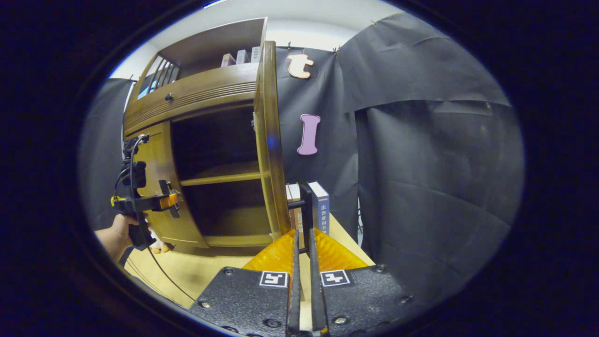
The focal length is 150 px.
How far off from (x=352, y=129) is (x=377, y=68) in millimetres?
604

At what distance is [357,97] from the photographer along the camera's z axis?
0.824m

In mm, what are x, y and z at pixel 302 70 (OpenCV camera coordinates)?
(12, -862, 879)

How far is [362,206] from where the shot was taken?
1125 mm

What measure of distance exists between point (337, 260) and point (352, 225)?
1.399 meters

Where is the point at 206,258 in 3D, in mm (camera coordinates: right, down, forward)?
(-405, 419, 447)

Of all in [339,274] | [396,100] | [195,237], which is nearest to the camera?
[339,274]

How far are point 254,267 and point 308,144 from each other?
1.034 metres

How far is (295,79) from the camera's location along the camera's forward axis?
0.903 meters

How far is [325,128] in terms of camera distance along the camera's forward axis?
1074 millimetres

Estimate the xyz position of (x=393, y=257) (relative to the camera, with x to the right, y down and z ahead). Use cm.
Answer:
(58.6, 60.6, 66.1)

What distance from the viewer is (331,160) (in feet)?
3.733

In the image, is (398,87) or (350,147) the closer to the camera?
(398,87)

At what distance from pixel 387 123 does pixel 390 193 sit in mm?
424

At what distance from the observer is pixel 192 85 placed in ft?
0.796

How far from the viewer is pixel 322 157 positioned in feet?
3.682

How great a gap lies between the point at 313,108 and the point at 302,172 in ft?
1.789

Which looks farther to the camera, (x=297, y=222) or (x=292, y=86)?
(x=292, y=86)

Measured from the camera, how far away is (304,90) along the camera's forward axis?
94.8cm

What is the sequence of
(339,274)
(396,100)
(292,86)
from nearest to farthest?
(339,274) < (396,100) < (292,86)

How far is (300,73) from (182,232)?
4.143ft

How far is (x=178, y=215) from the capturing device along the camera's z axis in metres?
0.337

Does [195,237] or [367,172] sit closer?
[195,237]
